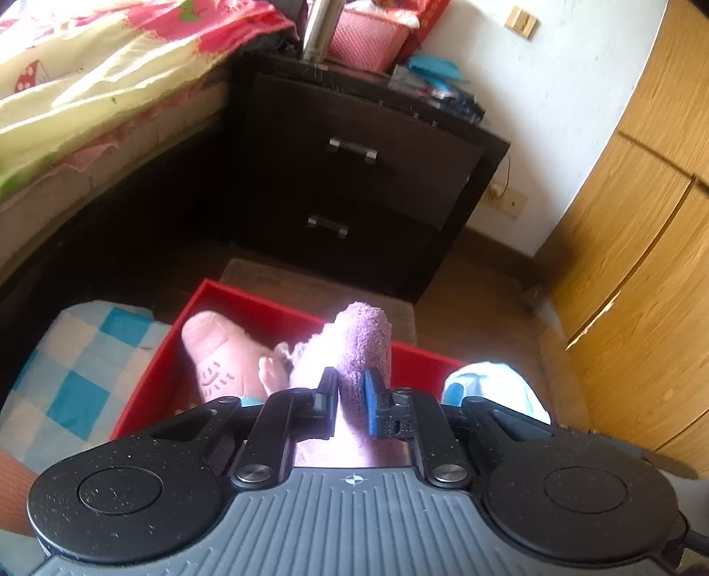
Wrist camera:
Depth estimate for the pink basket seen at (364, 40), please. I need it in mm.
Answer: ~569 millimeters
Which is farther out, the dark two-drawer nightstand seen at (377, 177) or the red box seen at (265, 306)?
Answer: The dark two-drawer nightstand
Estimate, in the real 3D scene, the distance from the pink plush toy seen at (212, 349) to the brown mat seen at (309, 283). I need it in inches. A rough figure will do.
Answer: ~9 inches
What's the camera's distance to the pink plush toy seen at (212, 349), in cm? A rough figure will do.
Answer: ~23 centimeters
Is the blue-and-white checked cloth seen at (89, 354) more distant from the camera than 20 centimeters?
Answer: Yes
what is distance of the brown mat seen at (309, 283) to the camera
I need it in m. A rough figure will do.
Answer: ~0.45 meters
